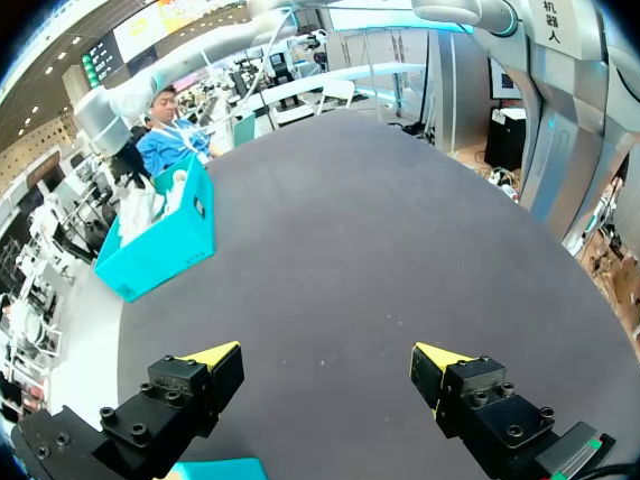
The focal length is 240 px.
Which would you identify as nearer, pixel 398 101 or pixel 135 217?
pixel 135 217

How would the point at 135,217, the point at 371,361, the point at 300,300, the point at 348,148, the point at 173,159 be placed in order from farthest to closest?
the point at 173,159 > the point at 348,148 > the point at 135,217 > the point at 300,300 > the point at 371,361

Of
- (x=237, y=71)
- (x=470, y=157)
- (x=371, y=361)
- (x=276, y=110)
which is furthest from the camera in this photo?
(x=276, y=110)

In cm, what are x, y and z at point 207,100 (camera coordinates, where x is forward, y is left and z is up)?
(408.9, 243.5, 306.5)

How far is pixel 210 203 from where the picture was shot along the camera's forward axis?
2.013 ft

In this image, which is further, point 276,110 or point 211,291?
point 276,110

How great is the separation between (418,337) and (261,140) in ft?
3.070

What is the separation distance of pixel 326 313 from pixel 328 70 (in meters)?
5.403

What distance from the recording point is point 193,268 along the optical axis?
1.564 ft

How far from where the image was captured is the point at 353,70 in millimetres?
2006

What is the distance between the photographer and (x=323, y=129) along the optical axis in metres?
0.849

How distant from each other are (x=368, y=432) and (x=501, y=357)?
20.2 cm

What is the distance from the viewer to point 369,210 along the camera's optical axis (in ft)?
1.537

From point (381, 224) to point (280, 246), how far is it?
0.196 m

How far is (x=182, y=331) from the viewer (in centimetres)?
36.9

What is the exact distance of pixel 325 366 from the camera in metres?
0.282

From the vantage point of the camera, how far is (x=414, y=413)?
211 mm

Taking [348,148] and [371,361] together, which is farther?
[348,148]

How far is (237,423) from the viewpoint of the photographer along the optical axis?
241 mm

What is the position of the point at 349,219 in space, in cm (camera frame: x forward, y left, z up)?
(46.3, -5.7, 4.1)

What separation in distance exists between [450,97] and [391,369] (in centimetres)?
203.3

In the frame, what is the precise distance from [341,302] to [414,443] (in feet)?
0.748

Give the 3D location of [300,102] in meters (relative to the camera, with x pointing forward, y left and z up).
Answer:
(3.100, 0.295, 2.045)
